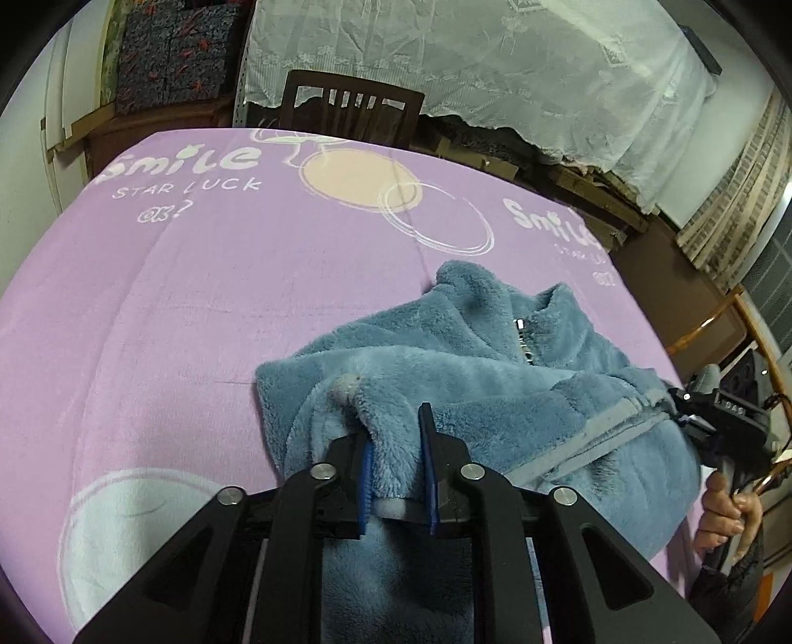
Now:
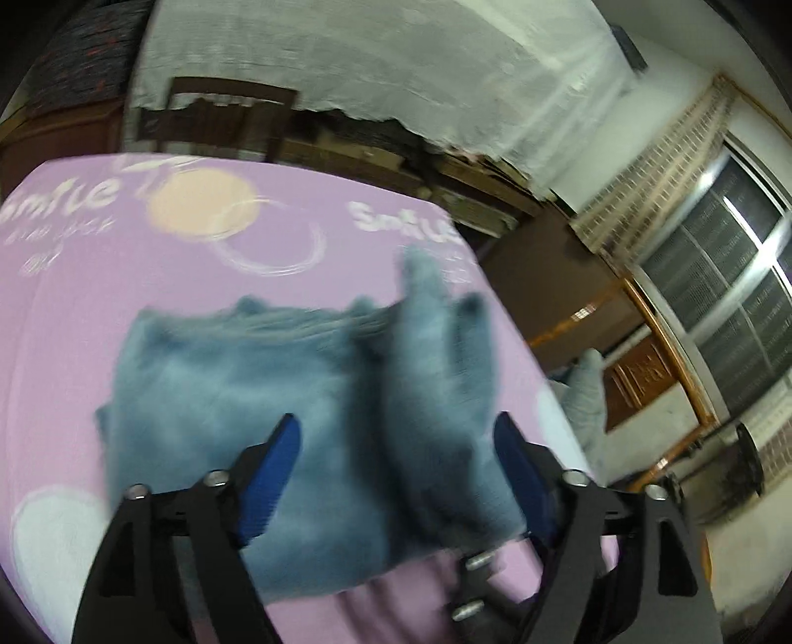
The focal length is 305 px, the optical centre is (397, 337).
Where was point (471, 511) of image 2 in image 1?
moved
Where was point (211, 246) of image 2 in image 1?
[385, 218]
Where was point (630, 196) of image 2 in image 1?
[729, 208]
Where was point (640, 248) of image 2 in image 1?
[740, 263]
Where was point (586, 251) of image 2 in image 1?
[692, 268]
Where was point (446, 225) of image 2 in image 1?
[585, 230]
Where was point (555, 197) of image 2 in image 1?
[658, 210]
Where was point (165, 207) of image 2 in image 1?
[321, 177]
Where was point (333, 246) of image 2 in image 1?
[502, 236]
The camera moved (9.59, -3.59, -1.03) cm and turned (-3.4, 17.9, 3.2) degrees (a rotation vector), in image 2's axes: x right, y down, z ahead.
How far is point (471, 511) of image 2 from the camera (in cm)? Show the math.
Same point in image 1: it moved, so can't triangulate
Depth by eye ≈ 13.1 cm
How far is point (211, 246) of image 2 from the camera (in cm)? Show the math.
Same point in image 1: (385, 218)
Lens distortion: too large to triangulate
Depth by eye ≈ 27.9 cm
